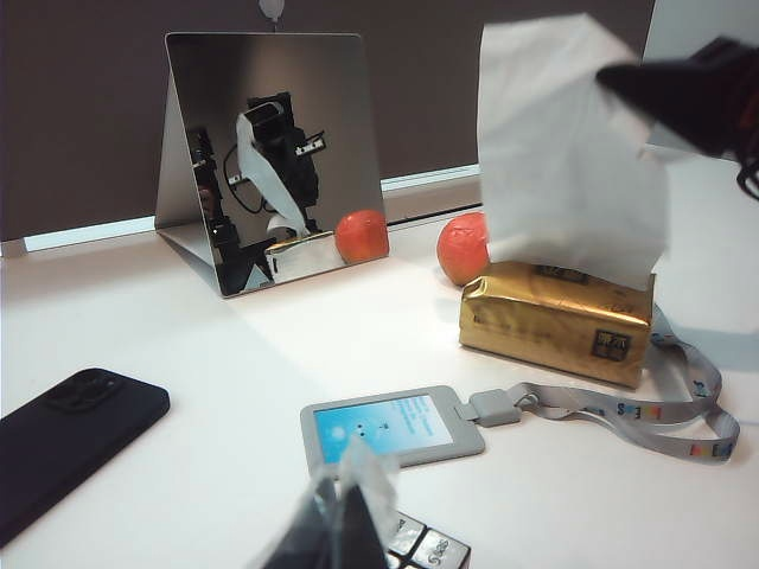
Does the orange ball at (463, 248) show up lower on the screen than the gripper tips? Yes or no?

no

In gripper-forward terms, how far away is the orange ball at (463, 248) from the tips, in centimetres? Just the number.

39.7

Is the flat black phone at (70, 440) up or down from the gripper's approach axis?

down

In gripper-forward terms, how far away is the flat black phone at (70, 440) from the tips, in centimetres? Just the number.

16.9

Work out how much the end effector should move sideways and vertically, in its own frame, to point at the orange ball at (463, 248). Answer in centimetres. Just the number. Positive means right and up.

7.5, -13.6

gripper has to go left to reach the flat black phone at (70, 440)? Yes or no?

yes

